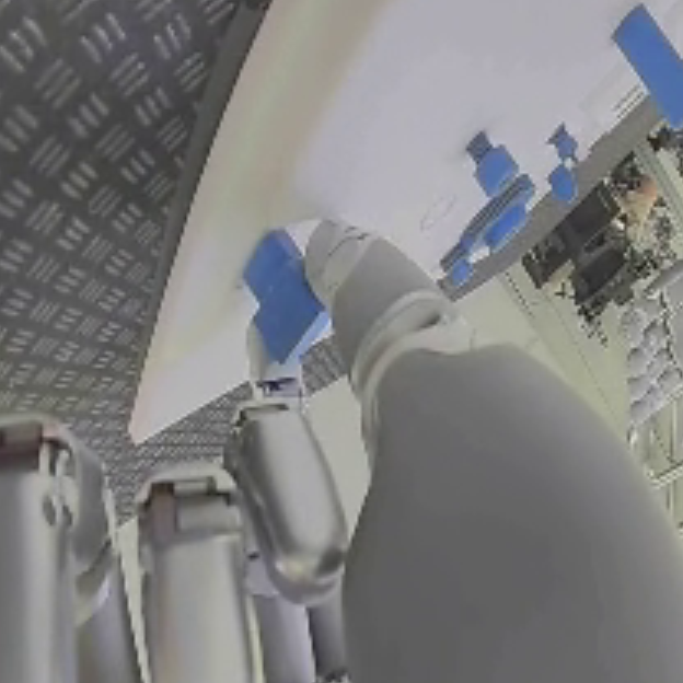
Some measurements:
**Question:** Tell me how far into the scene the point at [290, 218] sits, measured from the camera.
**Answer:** Approximately 0.125 m.

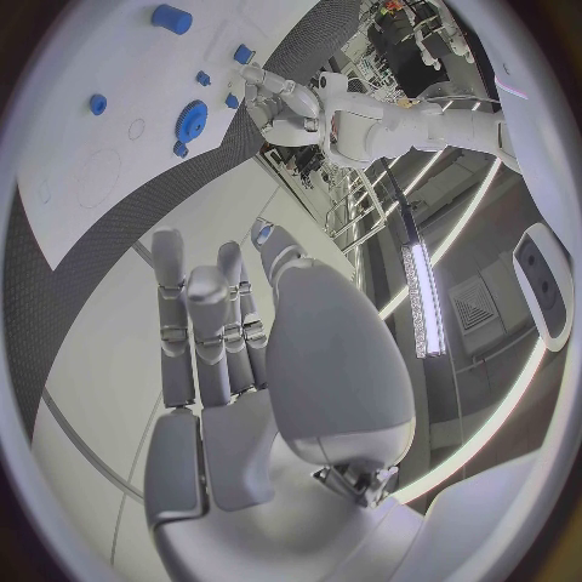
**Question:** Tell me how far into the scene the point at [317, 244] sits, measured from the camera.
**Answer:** Approximately 1.706 m.

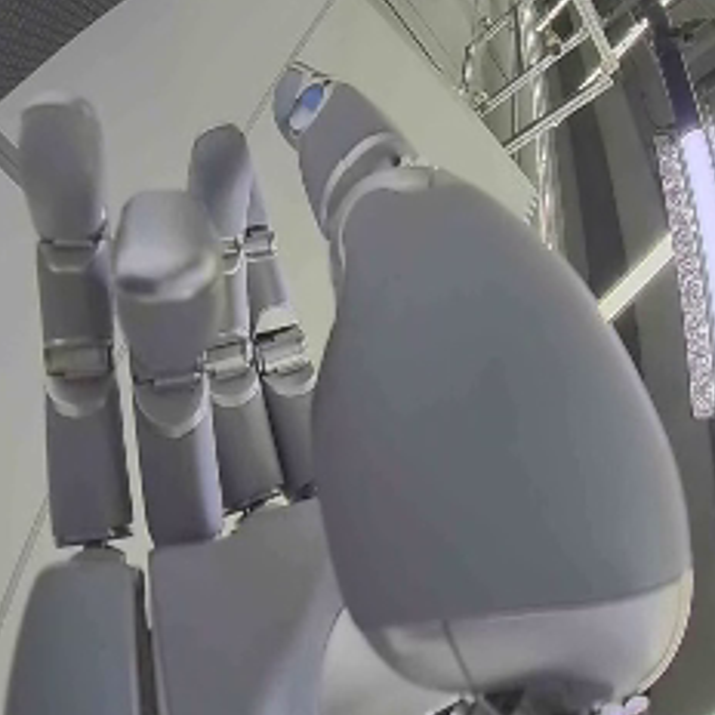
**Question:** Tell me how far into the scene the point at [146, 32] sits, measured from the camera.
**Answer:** Approximately 0.988 m.

